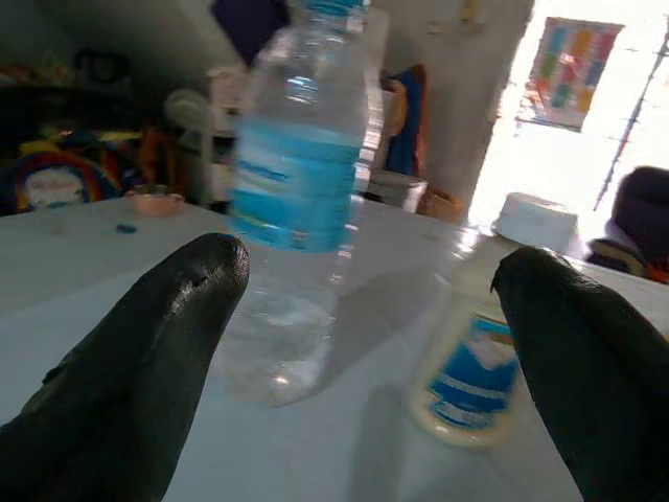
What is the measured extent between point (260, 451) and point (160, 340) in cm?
16.1

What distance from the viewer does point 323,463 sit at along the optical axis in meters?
0.202

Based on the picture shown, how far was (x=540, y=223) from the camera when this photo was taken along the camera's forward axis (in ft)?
0.628

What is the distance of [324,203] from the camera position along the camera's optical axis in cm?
19.8

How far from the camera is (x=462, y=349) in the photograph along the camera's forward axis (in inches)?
8.86

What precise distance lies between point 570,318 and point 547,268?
0.050 feet

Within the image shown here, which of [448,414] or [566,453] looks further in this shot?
[448,414]

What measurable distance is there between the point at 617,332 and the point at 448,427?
0.190 metres

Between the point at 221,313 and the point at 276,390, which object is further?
the point at 276,390

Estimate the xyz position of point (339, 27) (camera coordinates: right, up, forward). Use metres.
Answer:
(0.002, 0.098, 0.191)

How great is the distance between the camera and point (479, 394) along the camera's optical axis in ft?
0.746

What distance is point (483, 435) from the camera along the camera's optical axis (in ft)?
0.762

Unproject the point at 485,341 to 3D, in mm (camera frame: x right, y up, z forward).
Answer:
(77, -49, 216)

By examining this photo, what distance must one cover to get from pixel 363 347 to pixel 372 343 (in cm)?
1.2

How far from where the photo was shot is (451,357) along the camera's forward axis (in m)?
0.231

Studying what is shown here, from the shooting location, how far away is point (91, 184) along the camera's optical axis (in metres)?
1.378

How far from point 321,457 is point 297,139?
5.93 inches

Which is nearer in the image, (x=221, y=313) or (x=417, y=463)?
(x=221, y=313)

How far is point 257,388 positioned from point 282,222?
100 millimetres

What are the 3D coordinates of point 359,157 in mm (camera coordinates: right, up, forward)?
(12, 41, 201)

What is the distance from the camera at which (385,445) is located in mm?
221
